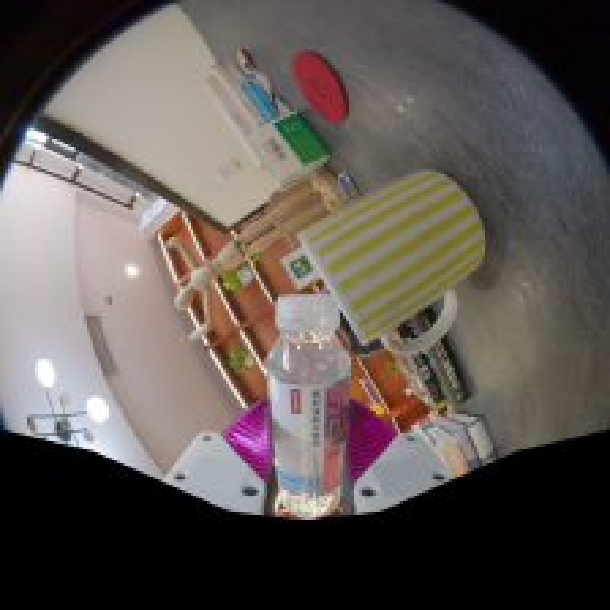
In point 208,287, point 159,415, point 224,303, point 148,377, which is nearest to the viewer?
point 208,287

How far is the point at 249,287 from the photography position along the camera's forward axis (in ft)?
8.094

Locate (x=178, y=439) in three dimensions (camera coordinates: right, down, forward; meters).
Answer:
(-1.031, 1.096, 1.467)

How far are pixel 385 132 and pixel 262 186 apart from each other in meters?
1.090

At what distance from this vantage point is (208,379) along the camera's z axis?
2260 millimetres

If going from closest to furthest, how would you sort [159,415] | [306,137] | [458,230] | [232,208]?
1. [458,230]
2. [306,137]
3. [232,208]
4. [159,415]

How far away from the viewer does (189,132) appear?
52.2 cm

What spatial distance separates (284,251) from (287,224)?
2.140 metres

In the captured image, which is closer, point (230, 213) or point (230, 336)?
point (230, 213)

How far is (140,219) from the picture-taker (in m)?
2.322

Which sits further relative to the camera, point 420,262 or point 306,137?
point 306,137

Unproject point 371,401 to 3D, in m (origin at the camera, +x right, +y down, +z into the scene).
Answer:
(0.706, 1.061, 2.359)

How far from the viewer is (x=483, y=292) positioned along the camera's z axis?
5.21 inches

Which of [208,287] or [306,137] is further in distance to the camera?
[208,287]

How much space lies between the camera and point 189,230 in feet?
7.680

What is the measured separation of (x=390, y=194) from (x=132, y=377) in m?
2.000

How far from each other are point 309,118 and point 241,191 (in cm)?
90.4

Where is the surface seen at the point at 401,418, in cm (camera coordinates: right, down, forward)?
(107.0, 128.6, 230.0)

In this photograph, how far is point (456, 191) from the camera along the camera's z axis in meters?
0.097

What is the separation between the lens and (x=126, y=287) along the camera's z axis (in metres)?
1.771

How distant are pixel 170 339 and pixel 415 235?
2442 millimetres

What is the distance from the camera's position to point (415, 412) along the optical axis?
89.89 inches

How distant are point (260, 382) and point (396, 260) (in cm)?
260.2
